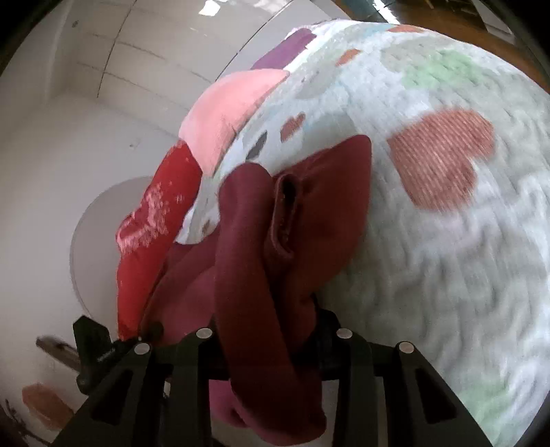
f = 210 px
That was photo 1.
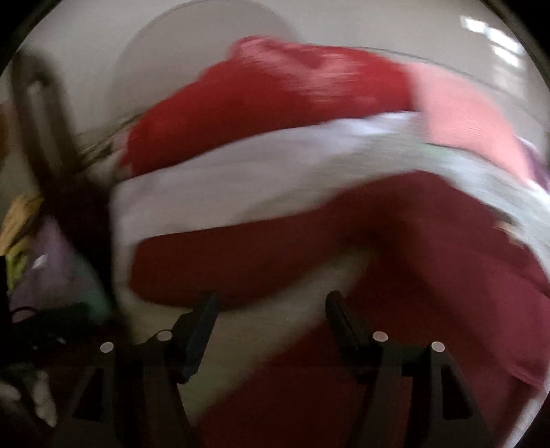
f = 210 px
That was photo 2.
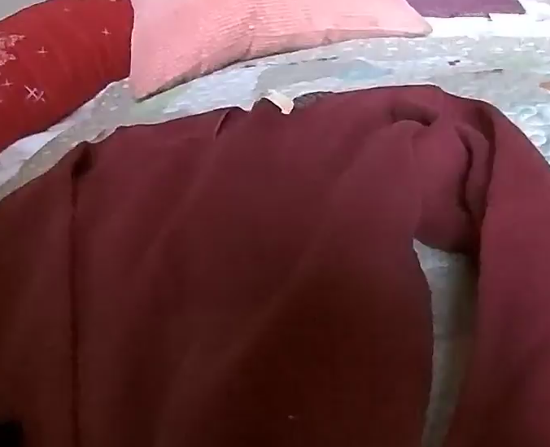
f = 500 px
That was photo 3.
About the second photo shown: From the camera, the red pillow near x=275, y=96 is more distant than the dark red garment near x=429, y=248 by 0.185 m.
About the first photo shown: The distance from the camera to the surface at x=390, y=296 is 0.114 m.
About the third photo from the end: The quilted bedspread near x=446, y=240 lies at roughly 0.093 m from the camera.
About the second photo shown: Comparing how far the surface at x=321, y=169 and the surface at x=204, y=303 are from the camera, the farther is the surface at x=321, y=169.
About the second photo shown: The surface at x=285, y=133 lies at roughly 0.418 m from the camera.
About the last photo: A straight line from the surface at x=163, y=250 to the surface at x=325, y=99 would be 0.223 m long.
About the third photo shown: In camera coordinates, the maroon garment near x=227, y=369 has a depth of 0.164 m.
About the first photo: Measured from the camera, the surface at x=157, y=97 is 1.657 m away.
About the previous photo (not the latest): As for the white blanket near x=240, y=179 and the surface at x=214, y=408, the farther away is the white blanket near x=240, y=179.
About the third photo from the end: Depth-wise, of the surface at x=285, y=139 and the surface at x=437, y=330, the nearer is the surface at x=437, y=330.
